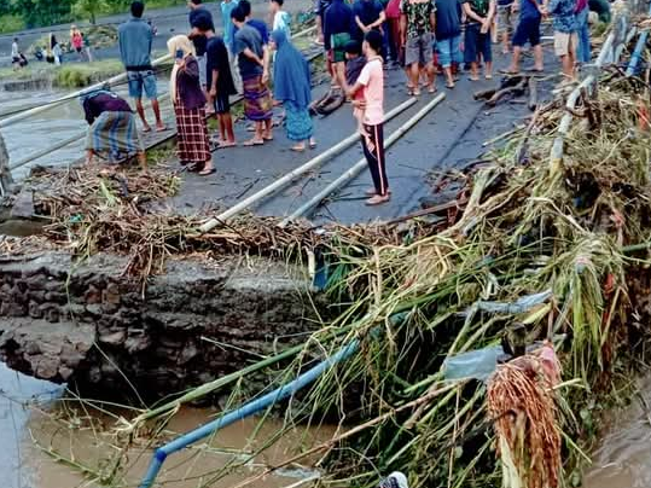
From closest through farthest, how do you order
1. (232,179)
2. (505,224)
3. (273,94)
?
(505,224) → (232,179) → (273,94)

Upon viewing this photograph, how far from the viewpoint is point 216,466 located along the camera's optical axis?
705cm

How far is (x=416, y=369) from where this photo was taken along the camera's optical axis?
20.8 feet

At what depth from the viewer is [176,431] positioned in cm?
753

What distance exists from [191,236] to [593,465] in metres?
3.41

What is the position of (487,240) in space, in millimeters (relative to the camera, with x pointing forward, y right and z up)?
(6525, 1102, 13)

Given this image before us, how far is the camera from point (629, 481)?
6.56 metres

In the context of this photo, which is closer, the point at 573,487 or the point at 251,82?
the point at 573,487

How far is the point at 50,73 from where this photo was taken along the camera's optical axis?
34380 millimetres

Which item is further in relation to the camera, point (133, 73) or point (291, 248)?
point (133, 73)

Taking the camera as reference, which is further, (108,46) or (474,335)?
(108,46)

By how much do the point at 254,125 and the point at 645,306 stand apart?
500 centimetres

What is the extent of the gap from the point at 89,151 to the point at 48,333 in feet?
9.06

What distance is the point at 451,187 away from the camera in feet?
26.7

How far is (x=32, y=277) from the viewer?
7.48 metres

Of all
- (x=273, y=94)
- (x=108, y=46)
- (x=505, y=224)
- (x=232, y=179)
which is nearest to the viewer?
(x=505, y=224)

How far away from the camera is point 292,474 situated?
21.4ft

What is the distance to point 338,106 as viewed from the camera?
12422 mm

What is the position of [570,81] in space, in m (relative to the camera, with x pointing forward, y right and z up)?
(10.15, 2.54, 1.68)

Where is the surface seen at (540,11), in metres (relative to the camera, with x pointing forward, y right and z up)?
(12.30, 2.69, 2.91)

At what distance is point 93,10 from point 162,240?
4559 cm

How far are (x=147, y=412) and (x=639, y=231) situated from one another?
13.2ft

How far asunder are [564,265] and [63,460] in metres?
4.14
